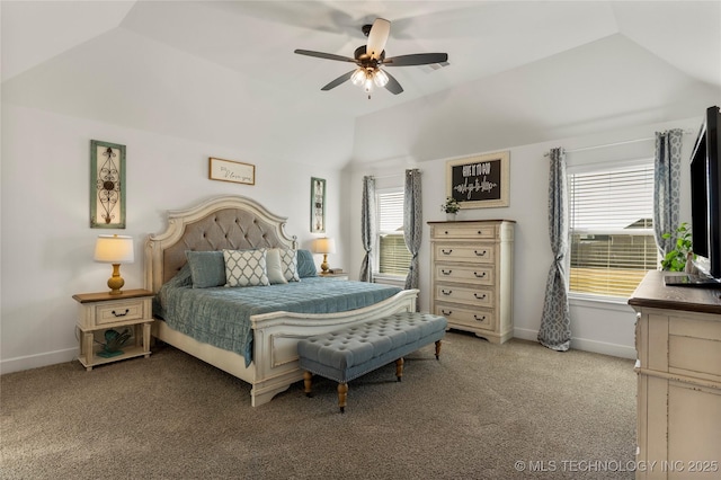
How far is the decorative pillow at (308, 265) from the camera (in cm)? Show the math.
Edge pixels: (306, 249), (306, 278)
Actual size: about 40.0 cm
Size in pixels = 278 - 249 = 29 px
Focal length: about 360 px
Depth = focal length * actual size / size in pixels = 360 * 40.0 / 29 = 496.6 cm
